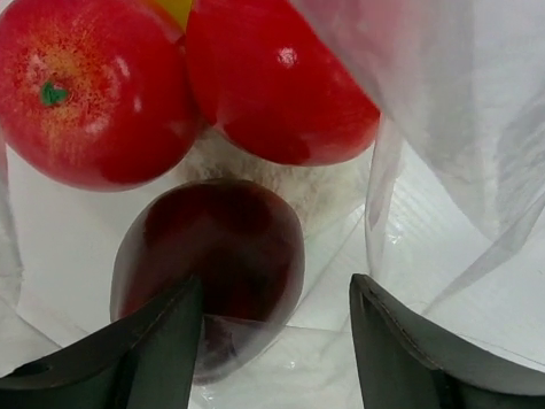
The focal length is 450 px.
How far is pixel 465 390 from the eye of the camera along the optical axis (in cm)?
6.0

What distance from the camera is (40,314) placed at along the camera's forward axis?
0.264 meters

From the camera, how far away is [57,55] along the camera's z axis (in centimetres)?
13.2

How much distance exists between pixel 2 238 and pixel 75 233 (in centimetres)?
3.8

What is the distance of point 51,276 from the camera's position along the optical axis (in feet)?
0.872

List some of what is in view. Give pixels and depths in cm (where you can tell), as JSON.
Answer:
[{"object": "dark purple fruit", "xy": [208, 255]}, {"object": "red apple", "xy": [87, 82], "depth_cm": 13.1}]

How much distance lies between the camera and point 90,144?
0.444 ft

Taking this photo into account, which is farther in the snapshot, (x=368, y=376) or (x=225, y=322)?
(x=225, y=322)

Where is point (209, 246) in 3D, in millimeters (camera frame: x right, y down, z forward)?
(-21, 14, 147)

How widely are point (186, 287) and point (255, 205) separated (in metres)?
0.042

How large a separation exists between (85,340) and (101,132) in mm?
66

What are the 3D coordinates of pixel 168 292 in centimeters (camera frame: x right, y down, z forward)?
(-3.0, 2.6, 12.9)

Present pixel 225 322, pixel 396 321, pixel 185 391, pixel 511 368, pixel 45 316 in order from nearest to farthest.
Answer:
pixel 511 368
pixel 396 321
pixel 185 391
pixel 225 322
pixel 45 316

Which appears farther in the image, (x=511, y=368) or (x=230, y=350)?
(x=230, y=350)

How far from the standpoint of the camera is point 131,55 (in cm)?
12.9

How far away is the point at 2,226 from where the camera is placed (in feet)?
0.826

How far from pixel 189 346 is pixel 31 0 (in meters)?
0.114

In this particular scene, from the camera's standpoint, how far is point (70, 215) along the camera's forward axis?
0.269 metres
